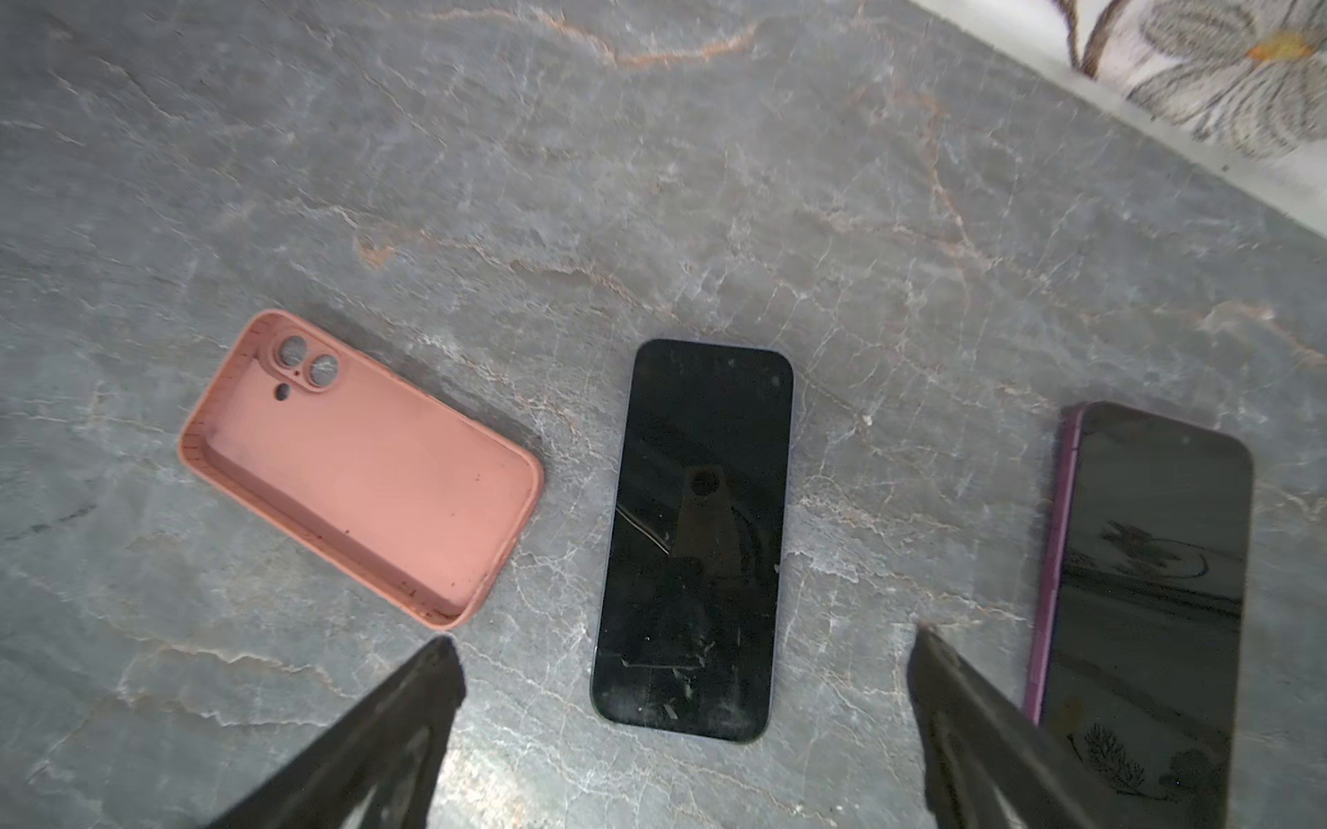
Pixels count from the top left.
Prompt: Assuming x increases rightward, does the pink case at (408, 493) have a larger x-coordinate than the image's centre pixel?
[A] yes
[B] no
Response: [B]

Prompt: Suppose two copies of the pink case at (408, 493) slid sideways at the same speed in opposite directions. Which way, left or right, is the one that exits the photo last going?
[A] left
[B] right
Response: [B]

